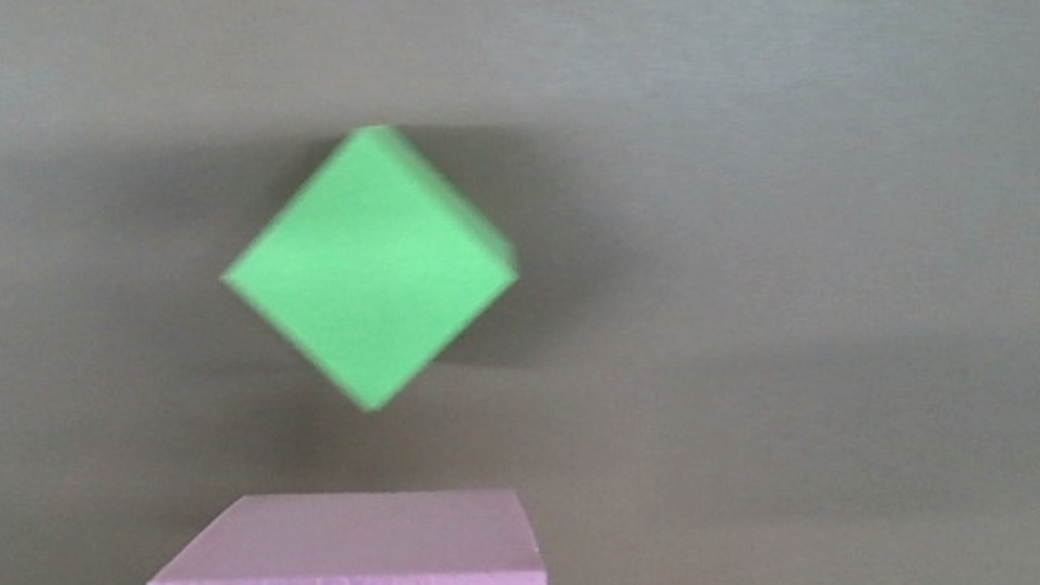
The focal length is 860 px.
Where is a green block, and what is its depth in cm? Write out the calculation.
Pixel: (378, 261)
Opposite edges: (299, 195), (447, 343)
Size in pixels = √((447 - 299)² + (343 - 195)²) = 209 px
Real size ≈ 6.1 cm
Distance from the camera = focal length × real size / size in pixels = 860 × 6.1 / 209 = 25.1 cm
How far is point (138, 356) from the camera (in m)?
0.33
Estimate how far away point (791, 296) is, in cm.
29.4
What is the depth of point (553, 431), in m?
0.32
